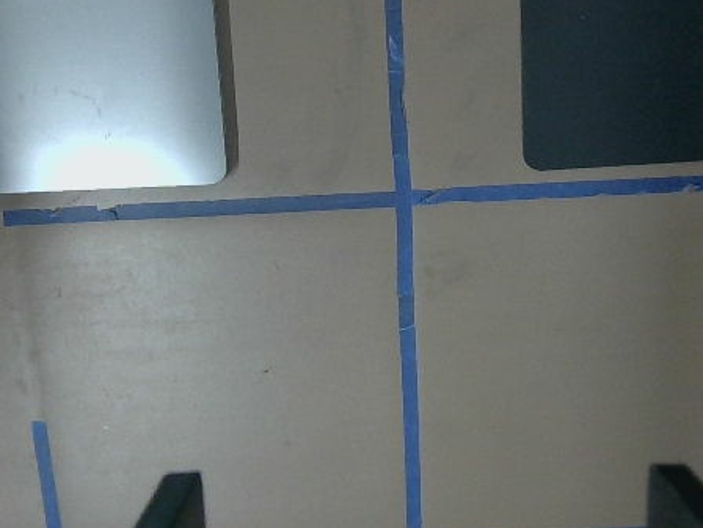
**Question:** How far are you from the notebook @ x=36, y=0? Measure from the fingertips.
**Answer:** About 15.0 inches

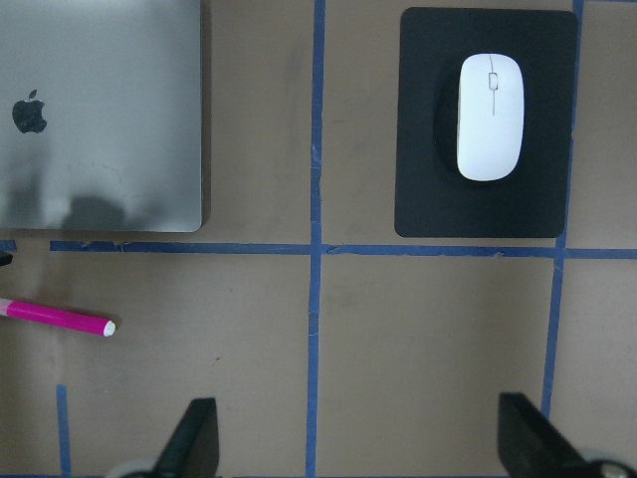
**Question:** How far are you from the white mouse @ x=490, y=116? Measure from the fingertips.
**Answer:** About 12.7 inches

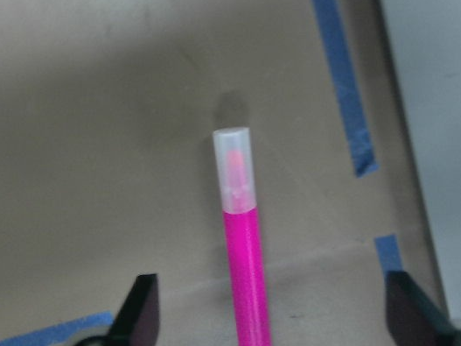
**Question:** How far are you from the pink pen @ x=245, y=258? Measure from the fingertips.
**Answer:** About 0.9 inches

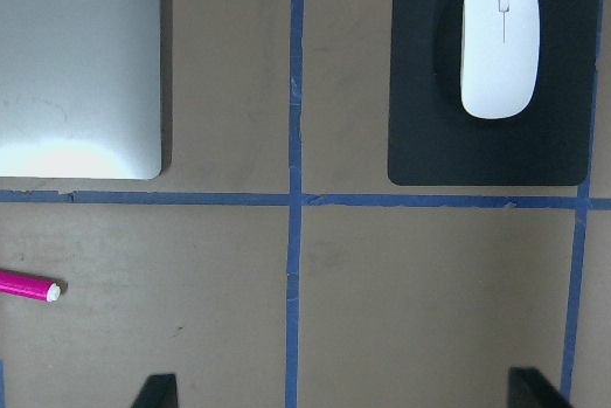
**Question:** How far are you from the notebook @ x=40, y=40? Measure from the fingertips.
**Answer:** About 14.6 inches

